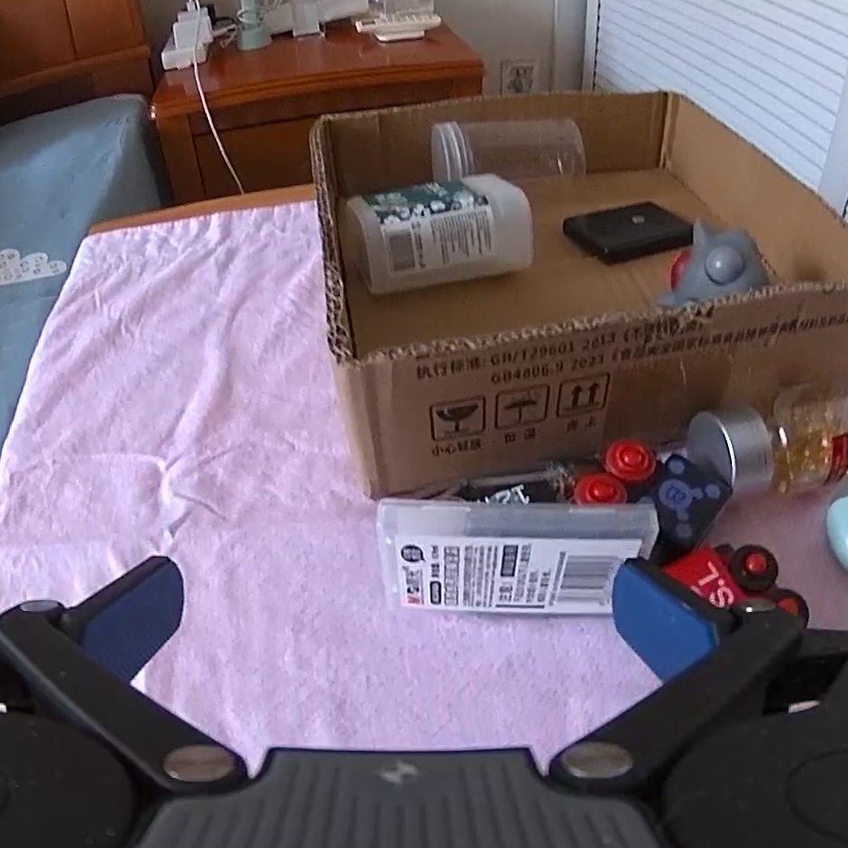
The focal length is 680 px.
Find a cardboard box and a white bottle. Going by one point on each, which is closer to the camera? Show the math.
Cardboard box: at (559, 357), depth ≈ 23.0 cm
White bottle: at (428, 234), depth ≈ 31.1 cm
Compare the depths: 23.0 < 31.1
Closer to the camera: cardboard box
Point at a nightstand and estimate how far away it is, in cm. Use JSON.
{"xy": [267, 94], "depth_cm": 84.5}
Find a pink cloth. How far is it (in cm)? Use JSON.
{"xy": [176, 422], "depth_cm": 31.3}
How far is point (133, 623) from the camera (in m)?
0.11
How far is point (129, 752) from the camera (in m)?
0.06
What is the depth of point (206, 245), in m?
0.42
